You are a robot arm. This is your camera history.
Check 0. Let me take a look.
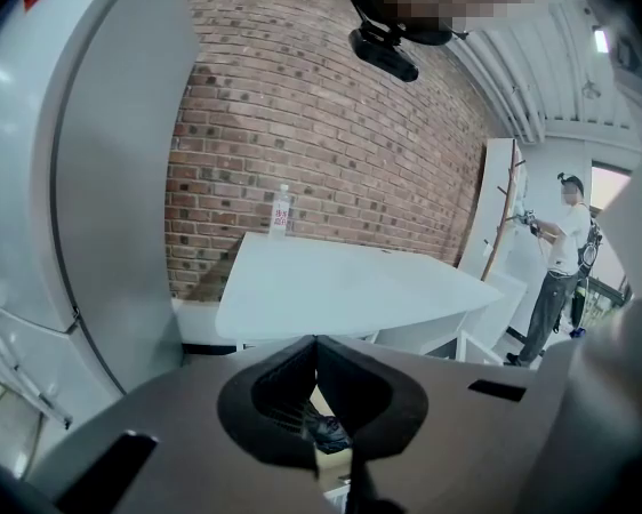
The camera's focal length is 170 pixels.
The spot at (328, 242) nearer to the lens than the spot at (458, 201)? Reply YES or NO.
YES.
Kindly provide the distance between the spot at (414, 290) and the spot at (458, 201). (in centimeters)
119.7 cm.
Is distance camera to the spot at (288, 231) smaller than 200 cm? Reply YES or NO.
YES.
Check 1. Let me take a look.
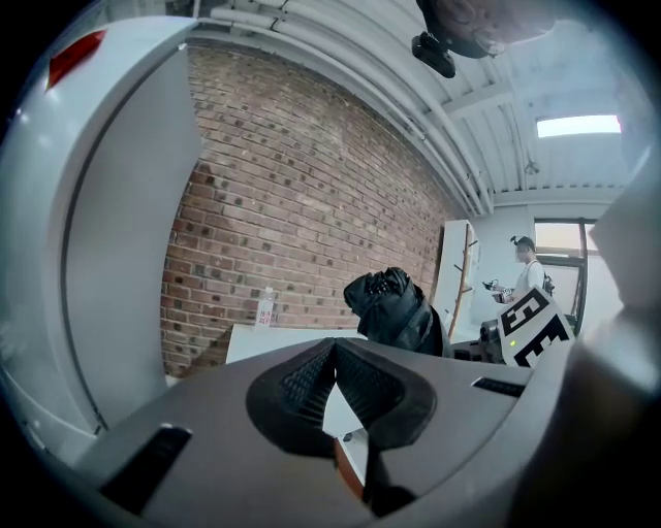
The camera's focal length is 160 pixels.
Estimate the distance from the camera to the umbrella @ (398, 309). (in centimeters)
14.6 cm.
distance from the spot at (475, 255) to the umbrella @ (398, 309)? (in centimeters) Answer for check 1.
234.9 cm.
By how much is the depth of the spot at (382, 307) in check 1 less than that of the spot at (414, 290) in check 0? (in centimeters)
34.3 cm.
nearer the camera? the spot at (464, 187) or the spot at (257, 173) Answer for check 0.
The spot at (257, 173).
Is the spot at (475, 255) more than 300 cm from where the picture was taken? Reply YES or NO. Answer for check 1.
NO.
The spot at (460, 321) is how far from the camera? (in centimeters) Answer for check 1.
144.5 cm.
